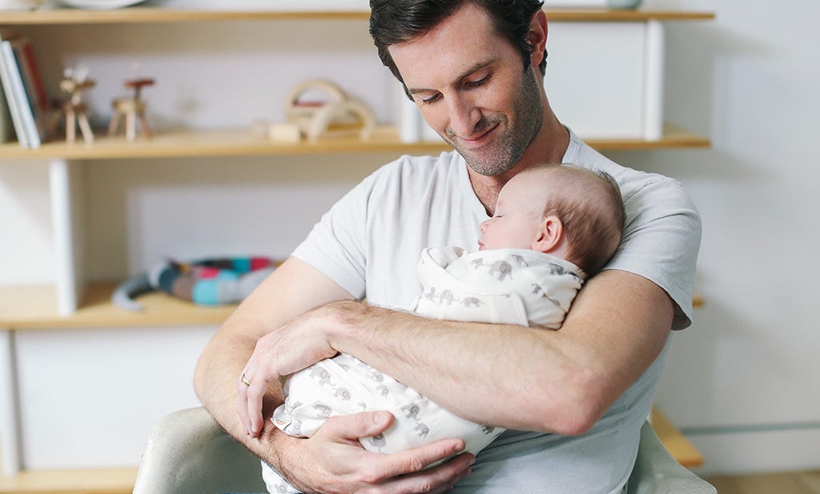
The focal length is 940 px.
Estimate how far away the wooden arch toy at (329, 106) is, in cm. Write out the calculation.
Endpoints: (268, 128), (377, 122)
Physical size ≈ 31.5 cm
Apparent size = √((377 − 268)² + (128 − 122)²) = 109 px
Distance = focal length × physical size / apparent size = 940 × 31.5 / 109 = 271.7 cm
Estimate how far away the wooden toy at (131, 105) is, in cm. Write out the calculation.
Endpoints: (132, 78), (132, 141)
Physical size ≈ 17.3 cm
Apparent size = 141 − 78 = 63 px
Distance = focal length × physical size / apparent size = 940 × 17.3 / 63 = 258.1 cm
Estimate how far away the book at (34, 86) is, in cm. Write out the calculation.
Endpoints: (10, 39), (47, 141)
Physical size ≈ 30.2 cm
Apparent size = √((47 − 10)² + (141 − 39)²) = 109 px
Distance = focal length × physical size / apparent size = 940 × 30.2 / 109 = 260.4 cm
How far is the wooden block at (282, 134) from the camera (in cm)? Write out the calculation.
Endpoints: (267, 132), (301, 133)
Physical size ≈ 9.4 cm
Apparent size = √((301 − 267)² + (133 − 132)²) = 34 px
Distance = focal length × physical size / apparent size = 940 × 9.4 / 34 = 259.9 cm
